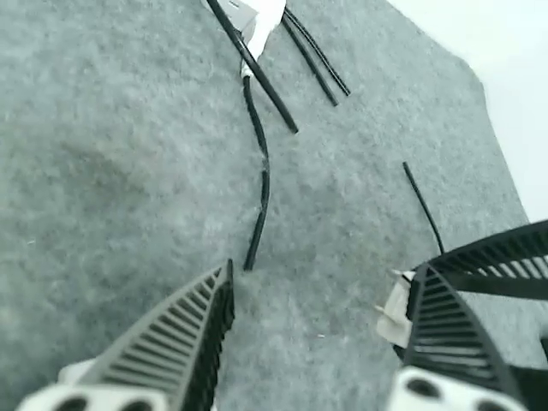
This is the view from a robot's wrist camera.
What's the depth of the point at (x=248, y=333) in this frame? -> It's roughly 18.5 cm from the lens.
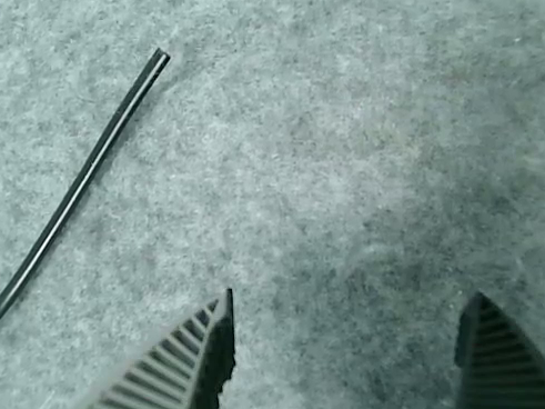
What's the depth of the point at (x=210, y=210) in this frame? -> It's roughly 18.1 cm from the lens.
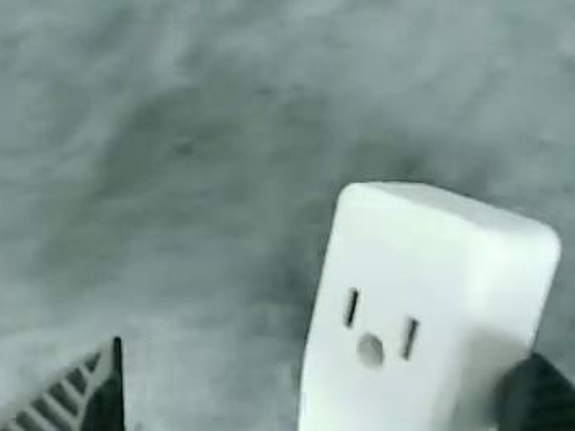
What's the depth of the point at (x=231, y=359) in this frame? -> It's roughly 14.5 cm from the lens.
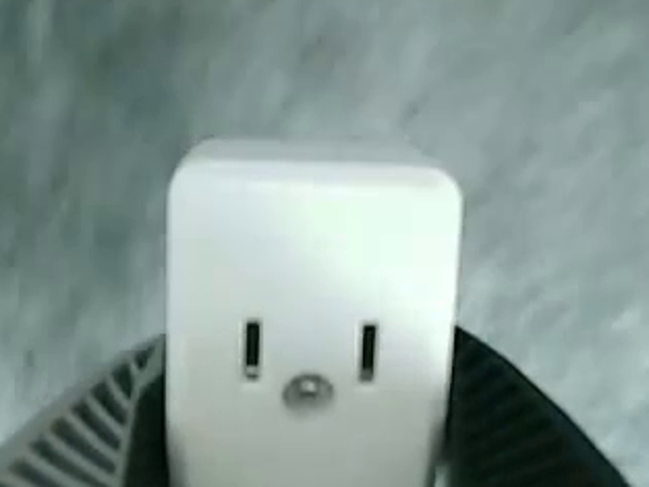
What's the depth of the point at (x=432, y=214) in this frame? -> It's roughly 10.3 cm from the lens.
